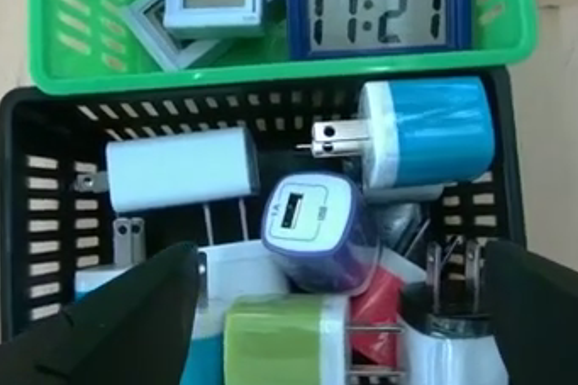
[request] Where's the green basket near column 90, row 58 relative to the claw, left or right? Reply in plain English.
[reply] The green basket near column 90, row 58 is positioned to the gripper's left.
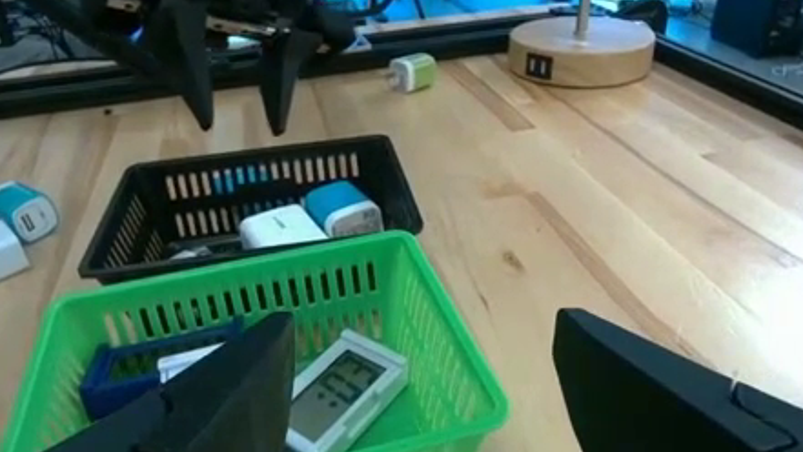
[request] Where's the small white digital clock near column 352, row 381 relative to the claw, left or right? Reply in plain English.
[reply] The small white digital clock near column 352, row 381 is positioned to the gripper's left.
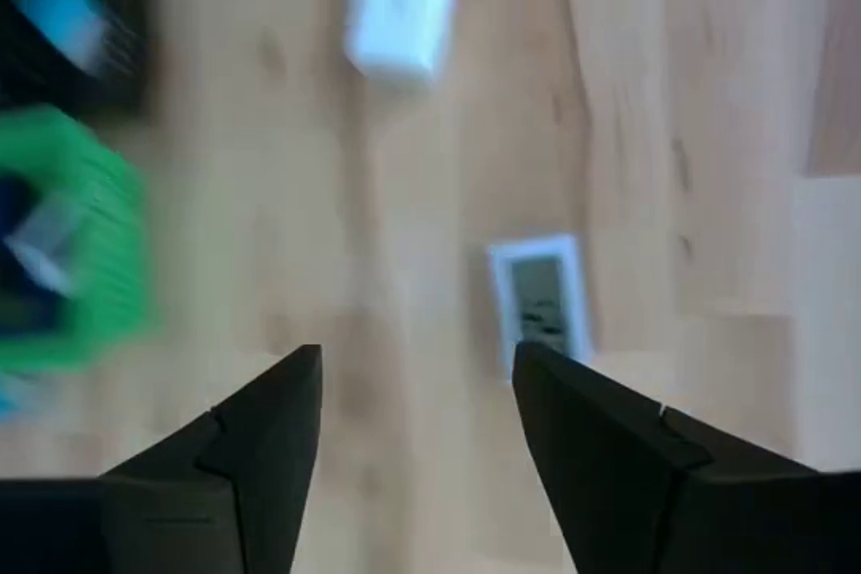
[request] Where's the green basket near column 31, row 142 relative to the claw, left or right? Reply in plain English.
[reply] The green basket near column 31, row 142 is positioned to the gripper's left.
